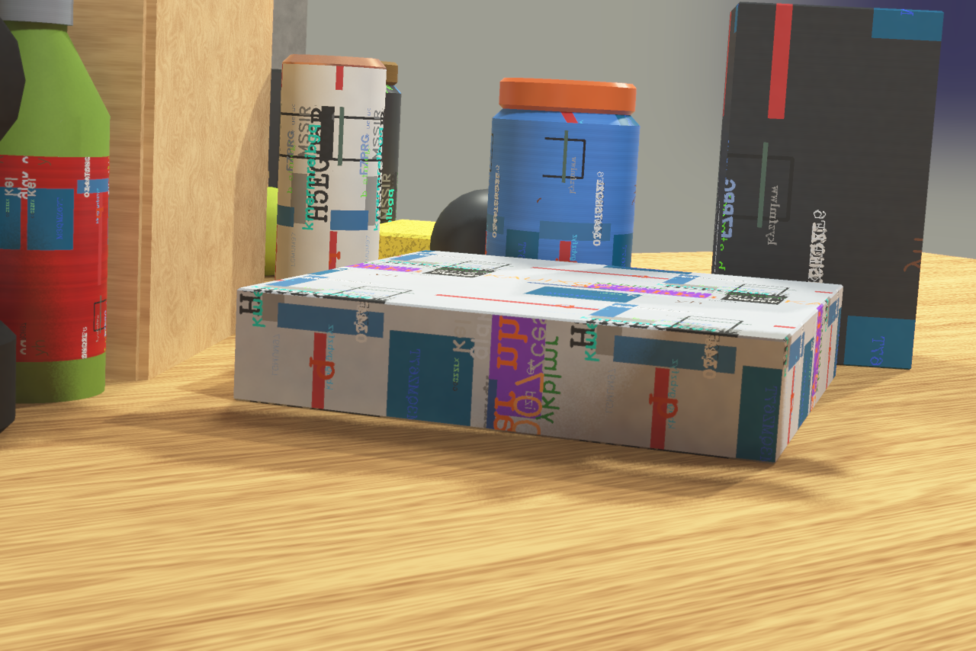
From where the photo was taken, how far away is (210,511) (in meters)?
0.43

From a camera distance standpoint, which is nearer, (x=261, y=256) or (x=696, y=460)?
(x=696, y=460)

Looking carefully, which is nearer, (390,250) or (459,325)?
(459,325)

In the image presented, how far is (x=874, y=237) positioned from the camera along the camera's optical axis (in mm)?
734

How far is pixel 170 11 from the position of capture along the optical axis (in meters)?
0.61

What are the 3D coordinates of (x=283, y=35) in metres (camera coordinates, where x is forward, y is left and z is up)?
(6.168, 0.808, 1.145)

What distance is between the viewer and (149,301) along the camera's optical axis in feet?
2.00

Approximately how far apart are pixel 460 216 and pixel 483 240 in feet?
0.07

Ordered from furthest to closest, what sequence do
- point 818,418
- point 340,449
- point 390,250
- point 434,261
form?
point 390,250 → point 434,261 → point 818,418 → point 340,449

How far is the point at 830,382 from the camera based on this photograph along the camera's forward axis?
0.69 meters

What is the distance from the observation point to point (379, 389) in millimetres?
563

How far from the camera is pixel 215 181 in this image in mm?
692

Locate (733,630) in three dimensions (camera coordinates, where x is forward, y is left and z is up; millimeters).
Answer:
(350, -55, -68)

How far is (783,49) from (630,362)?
0.837 ft

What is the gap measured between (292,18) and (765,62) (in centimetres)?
565.9

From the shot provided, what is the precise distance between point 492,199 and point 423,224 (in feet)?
0.83

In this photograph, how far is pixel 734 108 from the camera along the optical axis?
73.2 centimetres
